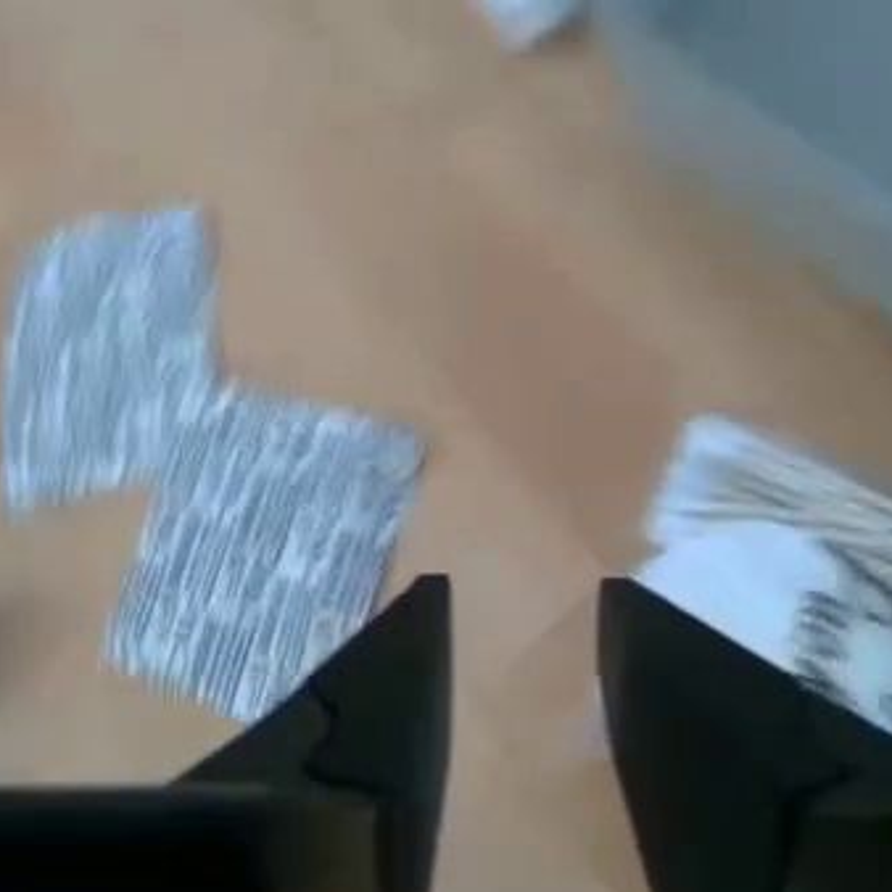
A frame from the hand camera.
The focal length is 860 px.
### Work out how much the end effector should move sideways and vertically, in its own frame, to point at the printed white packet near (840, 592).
Go 7.5 cm to the right and 3.6 cm down.

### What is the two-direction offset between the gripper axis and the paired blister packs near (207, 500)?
To center the paired blister packs near (207, 500) on the tool axis, the gripper moves 8.5 cm to the left and 4.3 cm down.

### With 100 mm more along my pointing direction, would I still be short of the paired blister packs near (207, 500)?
Yes.

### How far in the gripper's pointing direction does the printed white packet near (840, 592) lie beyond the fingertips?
Around 7.2 cm forward.

